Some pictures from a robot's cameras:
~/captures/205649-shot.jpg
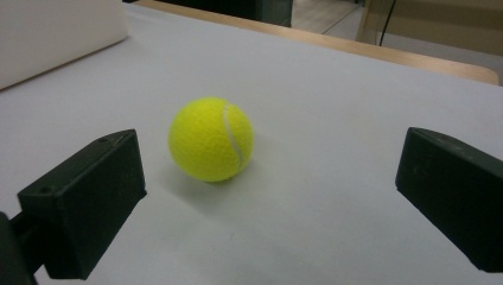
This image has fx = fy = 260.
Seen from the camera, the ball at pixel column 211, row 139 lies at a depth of 0.177 m.
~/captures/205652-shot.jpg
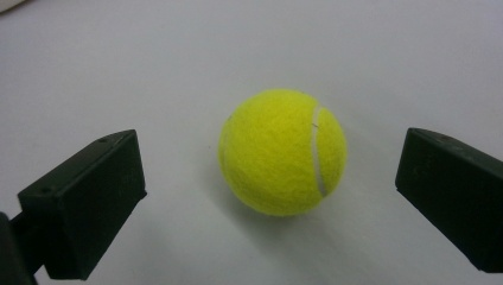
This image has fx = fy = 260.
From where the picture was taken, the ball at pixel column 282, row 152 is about 0.111 m away.
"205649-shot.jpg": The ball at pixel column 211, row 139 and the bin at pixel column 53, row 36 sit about 0.325 m from each other.
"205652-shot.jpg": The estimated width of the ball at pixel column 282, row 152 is 0.061 m.
